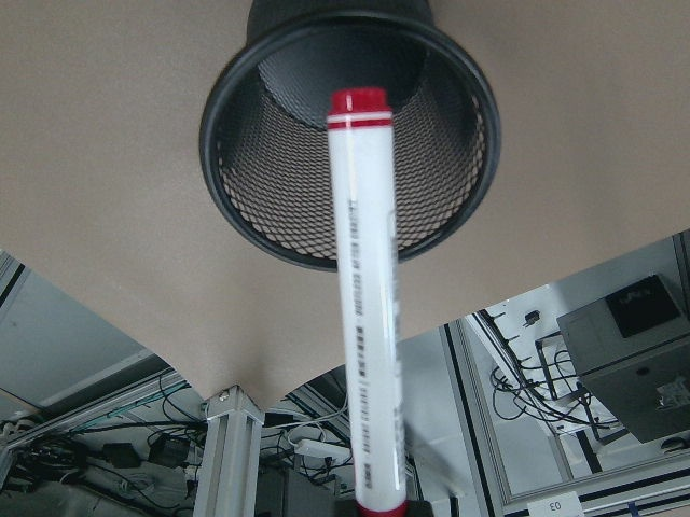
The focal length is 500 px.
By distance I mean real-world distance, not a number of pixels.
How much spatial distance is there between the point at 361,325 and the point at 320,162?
0.137 metres

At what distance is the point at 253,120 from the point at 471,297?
210 mm

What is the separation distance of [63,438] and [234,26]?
6.901ft

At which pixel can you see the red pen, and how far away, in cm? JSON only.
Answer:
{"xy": [368, 290], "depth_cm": 10.9}

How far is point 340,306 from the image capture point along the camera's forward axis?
1.163 feet

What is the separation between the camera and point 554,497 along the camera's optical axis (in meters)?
0.823

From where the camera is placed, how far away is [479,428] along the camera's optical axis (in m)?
0.968

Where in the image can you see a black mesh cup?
(268, 205)

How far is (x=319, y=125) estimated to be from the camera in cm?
25.5

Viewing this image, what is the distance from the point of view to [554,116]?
264mm

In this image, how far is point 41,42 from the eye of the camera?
0.740 ft

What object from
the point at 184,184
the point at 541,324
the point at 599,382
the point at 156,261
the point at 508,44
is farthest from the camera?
the point at 541,324

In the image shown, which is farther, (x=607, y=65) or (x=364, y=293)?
(x=607, y=65)

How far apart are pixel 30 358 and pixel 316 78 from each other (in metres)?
1.865

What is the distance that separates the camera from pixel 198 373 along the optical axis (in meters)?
0.395

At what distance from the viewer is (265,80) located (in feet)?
0.788

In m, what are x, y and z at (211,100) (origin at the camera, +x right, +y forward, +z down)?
(-0.037, 0.141, -0.045)

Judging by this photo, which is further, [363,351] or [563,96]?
[563,96]

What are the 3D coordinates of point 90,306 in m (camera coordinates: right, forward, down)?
(-0.176, 0.344, 0.032)
